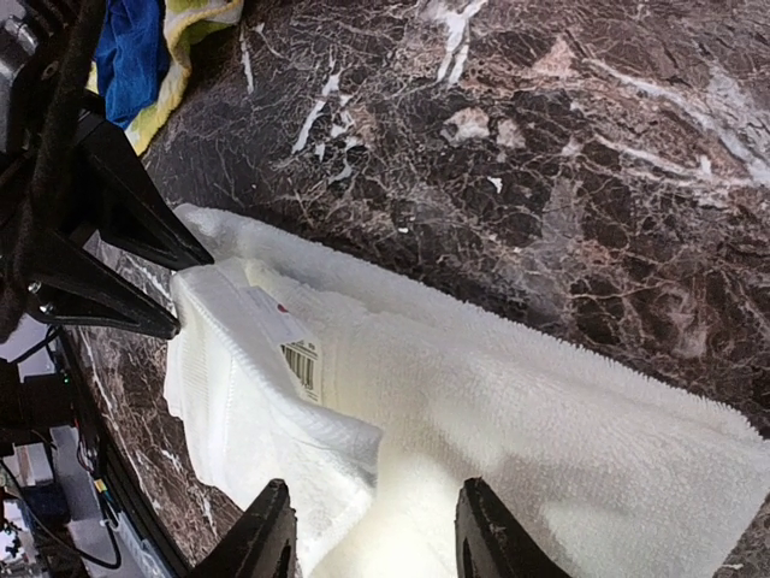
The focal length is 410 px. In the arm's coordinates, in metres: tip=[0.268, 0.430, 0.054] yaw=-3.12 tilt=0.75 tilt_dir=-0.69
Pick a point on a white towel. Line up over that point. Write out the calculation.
White towel: pixel (634, 478)
Spot straight below the gripper: (436, 457)
Offset right in the picture ≈ 0.060 m
Offset up in the picture ≈ 0.002 m
Picture right, in the arm's axes = (cos(yaw), sin(yaw)) = (cos(-3.12), sin(-3.12)) = (-1.000, -0.022)
Picture up, in the arm's axes = (-sin(yaw), cos(yaw)) = (0.022, -1.000)
Move = offset right × picture right + offset up × picture up = 0.060 × (-1.000, -0.022) + 0.002 × (0.022, -1.000) = (-0.060, -0.003) m
Target = tip + move = (0.268, 0.430) + (-0.060, -0.003) = (0.208, 0.427) m
Length of the move = √((-0.060)² + (-0.003)²) = 0.060 m
Lined up already (within 0.02 m)? 0.060 ≥ 0.02, so no
